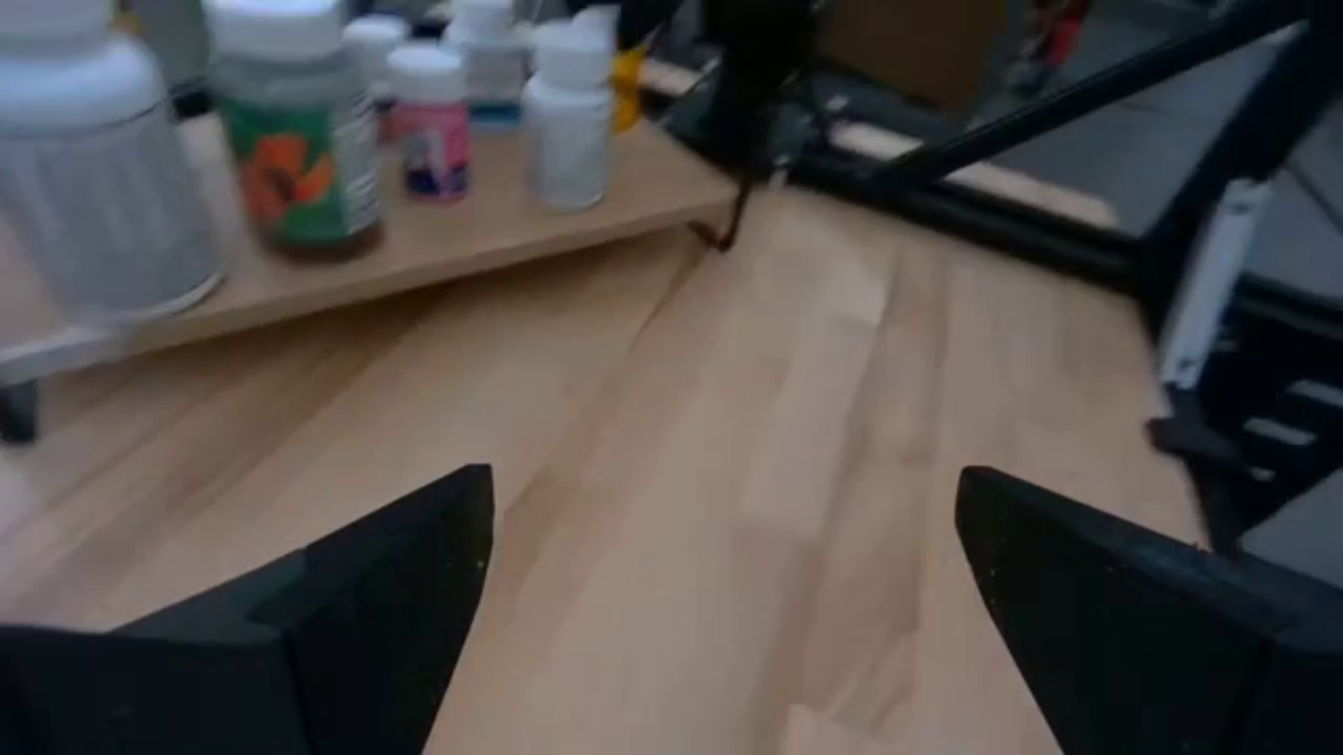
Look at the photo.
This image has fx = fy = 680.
In this image, is the cap at (427, 74) narrower than 0.06 meters?
Options: No | Yes
Yes
Find the real distance, not the image one, between the white bottle at (567, 95) and the cap at (427, 74).
Options: 0.07 meters | 0.12 meters
0.07 meters
Camera distance of the cap at (427, 74)?
Options: 0.35 meters | 1.77 meters | 1.03 meters | 0.60 meters
0.35 meters
